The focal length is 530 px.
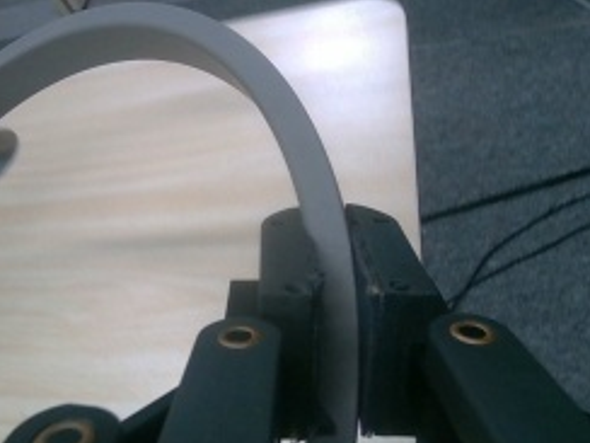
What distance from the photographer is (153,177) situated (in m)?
0.259

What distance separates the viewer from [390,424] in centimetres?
7.9

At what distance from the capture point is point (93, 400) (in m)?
0.204

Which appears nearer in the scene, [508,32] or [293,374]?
[293,374]

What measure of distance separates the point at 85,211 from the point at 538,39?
3.619ft

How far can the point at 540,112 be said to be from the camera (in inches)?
39.59

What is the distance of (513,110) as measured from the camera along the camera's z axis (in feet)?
3.351

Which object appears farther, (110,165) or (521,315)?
(521,315)

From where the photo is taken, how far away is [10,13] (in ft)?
5.743

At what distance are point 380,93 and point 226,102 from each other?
0.265ft

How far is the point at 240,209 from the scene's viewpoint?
9.24 inches

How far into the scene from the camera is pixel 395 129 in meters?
0.236

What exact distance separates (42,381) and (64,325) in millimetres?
24

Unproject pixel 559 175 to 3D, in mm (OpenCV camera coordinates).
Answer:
(461, -81, 931)

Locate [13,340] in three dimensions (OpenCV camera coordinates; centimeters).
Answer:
(-12.5, 5.3, 22.9)

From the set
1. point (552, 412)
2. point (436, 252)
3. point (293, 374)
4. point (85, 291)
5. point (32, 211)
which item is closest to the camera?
point (552, 412)

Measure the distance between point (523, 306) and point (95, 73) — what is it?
74.4 cm

